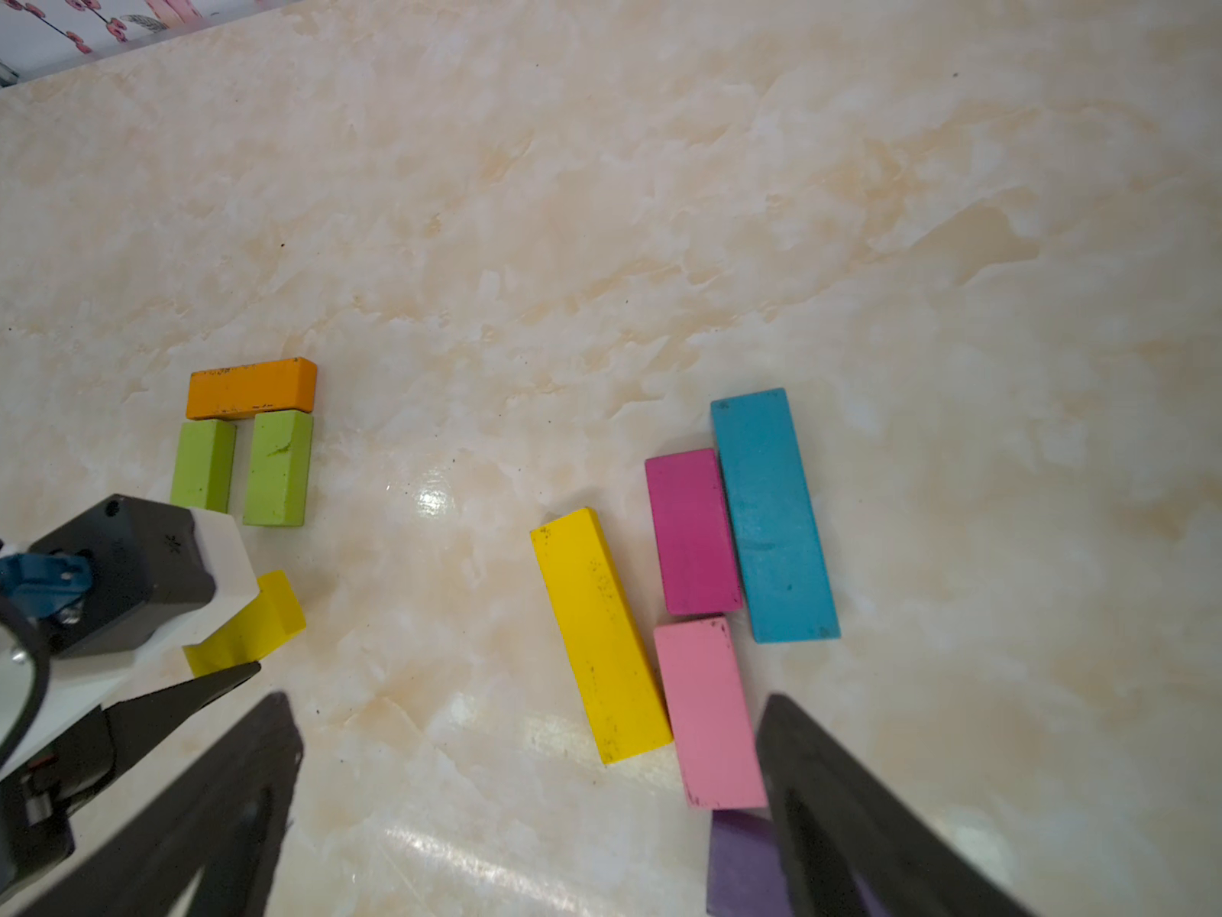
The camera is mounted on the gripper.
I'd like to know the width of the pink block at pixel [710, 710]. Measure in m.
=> 0.029 m.
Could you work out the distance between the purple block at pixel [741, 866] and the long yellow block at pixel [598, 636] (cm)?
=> 8.7 cm.
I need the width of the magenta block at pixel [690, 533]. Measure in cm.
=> 3.0 cm.
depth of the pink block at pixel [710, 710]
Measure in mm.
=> 195 mm.
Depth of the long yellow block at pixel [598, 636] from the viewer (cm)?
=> 21.4 cm.
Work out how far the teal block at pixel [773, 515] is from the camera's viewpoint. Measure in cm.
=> 20.2 cm.
